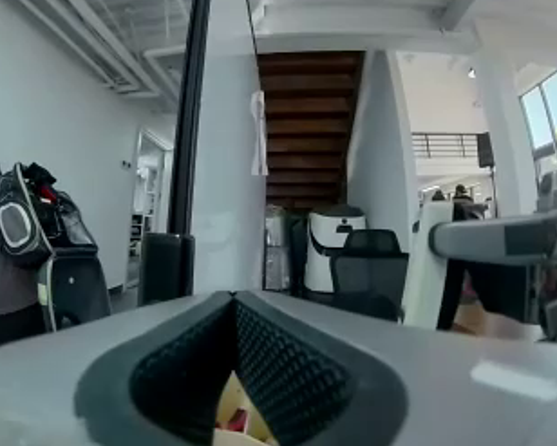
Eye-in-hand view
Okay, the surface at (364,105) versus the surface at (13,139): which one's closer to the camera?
The surface at (13,139).
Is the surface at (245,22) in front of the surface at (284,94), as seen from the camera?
Yes.
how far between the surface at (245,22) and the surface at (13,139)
194cm.
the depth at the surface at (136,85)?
228cm.
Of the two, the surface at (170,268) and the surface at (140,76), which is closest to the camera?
The surface at (170,268).
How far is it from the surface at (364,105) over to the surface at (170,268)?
306cm.
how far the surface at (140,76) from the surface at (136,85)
21cm.
